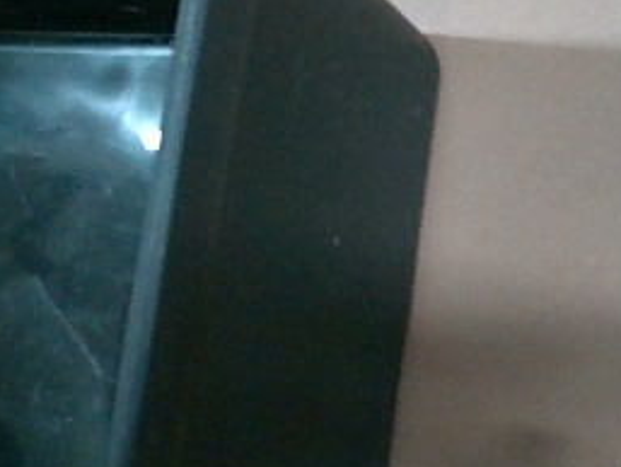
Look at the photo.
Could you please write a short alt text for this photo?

A blurry close-up of a dark object with a rounded corner and a glossy panel, against a plain brownish surface.

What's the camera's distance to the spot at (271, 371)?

About 15.9 cm from the camera.

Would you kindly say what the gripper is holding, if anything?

No gripper or held item is visible

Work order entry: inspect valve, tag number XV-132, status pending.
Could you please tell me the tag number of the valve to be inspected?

XV-132

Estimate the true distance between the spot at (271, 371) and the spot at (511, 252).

Looks like 7.2 cm.

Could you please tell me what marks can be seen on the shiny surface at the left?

Thin, pale scratches or streaks

